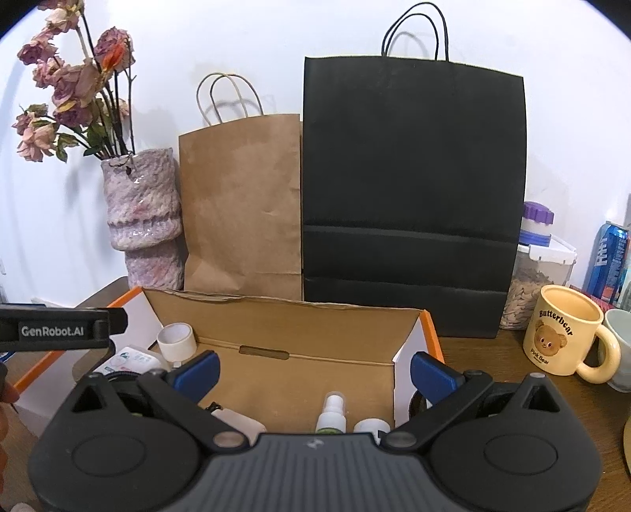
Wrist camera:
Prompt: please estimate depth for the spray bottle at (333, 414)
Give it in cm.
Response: 21.0 centimeters

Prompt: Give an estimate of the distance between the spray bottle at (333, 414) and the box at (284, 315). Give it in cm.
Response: 11.9 centimeters

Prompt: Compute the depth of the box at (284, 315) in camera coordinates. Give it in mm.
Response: 296 millimeters

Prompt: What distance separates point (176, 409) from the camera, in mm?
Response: 65 millimeters

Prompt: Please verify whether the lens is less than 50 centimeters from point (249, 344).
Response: yes

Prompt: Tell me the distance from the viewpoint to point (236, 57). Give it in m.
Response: 0.349 meters

